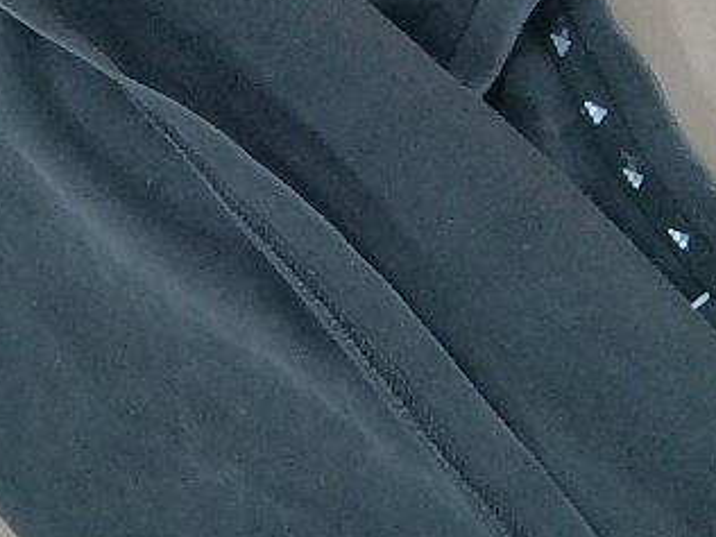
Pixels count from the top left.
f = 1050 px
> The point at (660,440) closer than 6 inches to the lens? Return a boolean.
false
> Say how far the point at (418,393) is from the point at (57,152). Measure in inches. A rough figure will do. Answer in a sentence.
distance from the point at (418,393) to the point at (57,152) is roughly 6 inches
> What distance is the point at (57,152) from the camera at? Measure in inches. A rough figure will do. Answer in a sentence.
From the viewpoint of this photo, the point at (57,152) is 14 inches away.
